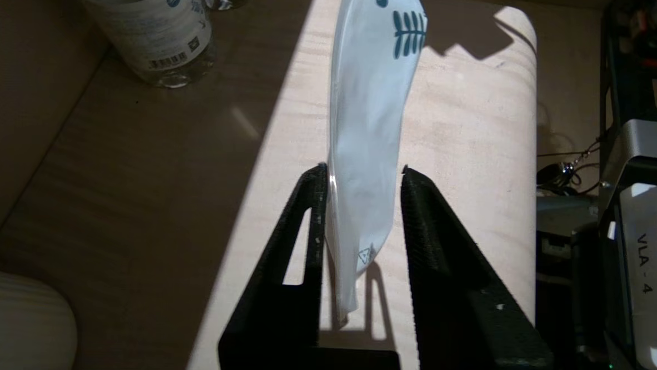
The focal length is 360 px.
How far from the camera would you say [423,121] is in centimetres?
26.7

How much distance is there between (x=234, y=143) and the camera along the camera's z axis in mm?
261

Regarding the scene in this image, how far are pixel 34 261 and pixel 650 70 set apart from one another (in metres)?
0.672

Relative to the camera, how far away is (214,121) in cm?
26.8

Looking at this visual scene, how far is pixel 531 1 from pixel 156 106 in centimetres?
153.3

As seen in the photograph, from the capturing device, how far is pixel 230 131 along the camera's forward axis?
0.265m

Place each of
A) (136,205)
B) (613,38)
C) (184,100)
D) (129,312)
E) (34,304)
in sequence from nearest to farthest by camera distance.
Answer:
(34,304), (129,312), (136,205), (184,100), (613,38)

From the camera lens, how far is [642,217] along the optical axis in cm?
36.9

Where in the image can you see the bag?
(366, 123)

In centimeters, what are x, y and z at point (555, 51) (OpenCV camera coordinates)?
(80.0, -47.1, 125.3)

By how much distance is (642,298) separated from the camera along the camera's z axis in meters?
0.349

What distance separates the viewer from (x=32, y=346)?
17.7 cm

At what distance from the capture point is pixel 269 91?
278 millimetres

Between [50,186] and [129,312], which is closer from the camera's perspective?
[129,312]

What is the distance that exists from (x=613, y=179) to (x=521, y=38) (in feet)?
0.814

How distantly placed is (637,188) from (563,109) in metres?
0.911

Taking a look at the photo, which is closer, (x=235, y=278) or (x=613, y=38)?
(x=235, y=278)

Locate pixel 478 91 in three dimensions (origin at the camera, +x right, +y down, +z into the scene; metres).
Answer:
(0.116, -0.072, 0.278)
